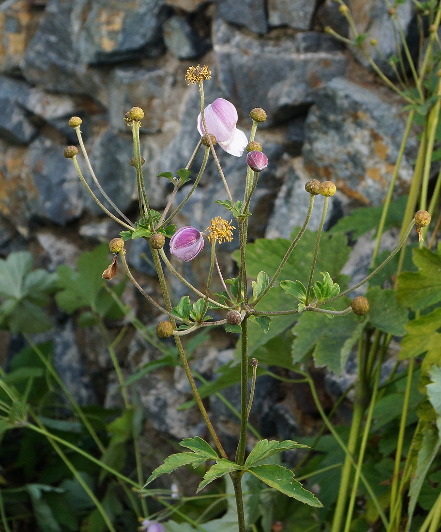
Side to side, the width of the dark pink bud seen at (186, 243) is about 2.8 cm.
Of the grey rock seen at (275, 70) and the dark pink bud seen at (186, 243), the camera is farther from the grey rock.
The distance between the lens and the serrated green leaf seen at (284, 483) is 60.7 cm.
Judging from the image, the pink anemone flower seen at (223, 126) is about 5.1 cm long.
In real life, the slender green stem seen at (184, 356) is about 18.2 cm long.
